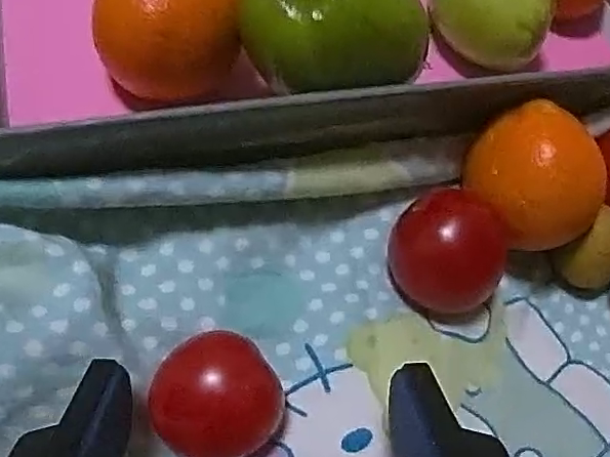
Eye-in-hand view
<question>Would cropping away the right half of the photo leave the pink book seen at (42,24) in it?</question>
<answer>Yes</answer>
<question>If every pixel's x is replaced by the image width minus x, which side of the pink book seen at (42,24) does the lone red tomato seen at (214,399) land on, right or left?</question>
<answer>Left</answer>
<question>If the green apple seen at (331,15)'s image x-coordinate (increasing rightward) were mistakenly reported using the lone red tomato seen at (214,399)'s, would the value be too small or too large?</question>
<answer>Too small</answer>
